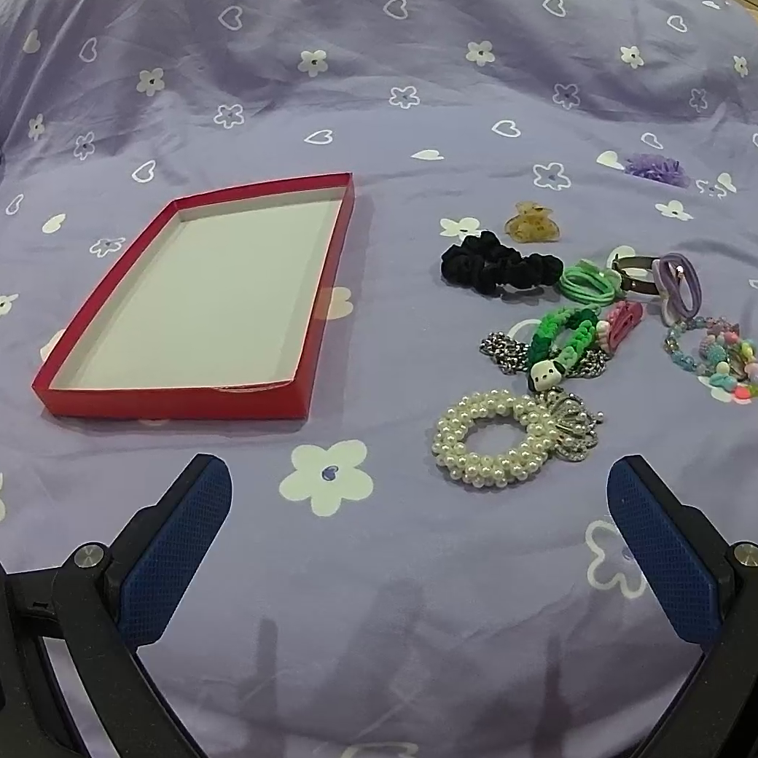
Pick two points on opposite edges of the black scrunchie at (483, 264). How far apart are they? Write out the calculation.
Physical size ≈ 8.3 cm
Edges: (447, 249), (553, 285)
Size in the image = √((553 − 447)² + (285 − 249)²) = 112 px
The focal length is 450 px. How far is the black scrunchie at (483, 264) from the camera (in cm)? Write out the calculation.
Distance from the camera = focal length × physical size ÷ size in the image = 450 × 8.3 ÷ 112 = 33.3 cm
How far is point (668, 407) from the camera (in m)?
0.229
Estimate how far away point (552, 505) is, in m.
0.185
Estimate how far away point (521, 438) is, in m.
0.219
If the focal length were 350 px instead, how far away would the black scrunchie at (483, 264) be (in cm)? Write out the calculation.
Distance from the camera = focal length × physical size ÷ size in the image = 350 × 8.3 ÷ 112 = 25.9 cm
